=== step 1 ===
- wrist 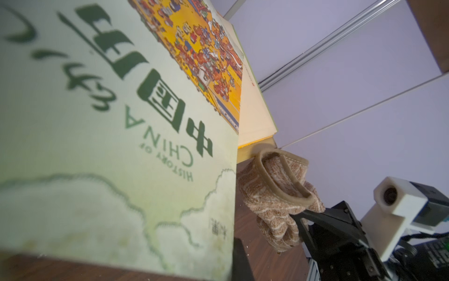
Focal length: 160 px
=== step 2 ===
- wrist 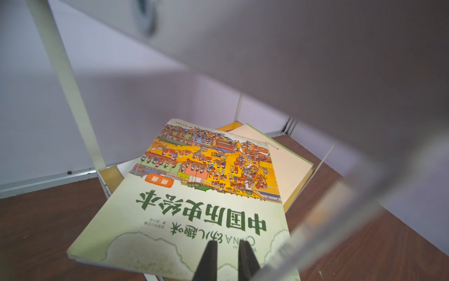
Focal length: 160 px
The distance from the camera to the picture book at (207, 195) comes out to 185 mm.
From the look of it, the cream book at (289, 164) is 263 mm from the camera.
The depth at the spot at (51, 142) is 322 mm.
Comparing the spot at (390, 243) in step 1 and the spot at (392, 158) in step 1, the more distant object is the spot at (392, 158) in step 1.
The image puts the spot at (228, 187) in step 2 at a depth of 198 mm.
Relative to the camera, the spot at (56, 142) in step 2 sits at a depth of 326 mm.
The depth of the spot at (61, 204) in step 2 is 313 mm.
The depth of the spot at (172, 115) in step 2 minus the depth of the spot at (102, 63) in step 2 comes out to 143 mm.
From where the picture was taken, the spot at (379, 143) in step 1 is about 543 mm away.
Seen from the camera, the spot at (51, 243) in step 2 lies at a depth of 264 mm.
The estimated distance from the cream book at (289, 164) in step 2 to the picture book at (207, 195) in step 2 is 154 mm.
